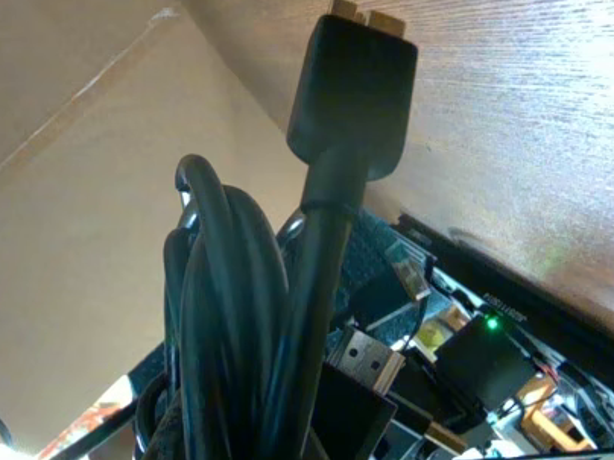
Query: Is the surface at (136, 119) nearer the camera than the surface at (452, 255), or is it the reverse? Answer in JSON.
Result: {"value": "surface at (452, 255)"}
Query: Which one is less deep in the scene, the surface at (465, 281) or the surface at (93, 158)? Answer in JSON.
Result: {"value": "surface at (465, 281)"}
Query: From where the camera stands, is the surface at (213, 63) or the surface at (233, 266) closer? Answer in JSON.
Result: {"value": "surface at (233, 266)"}
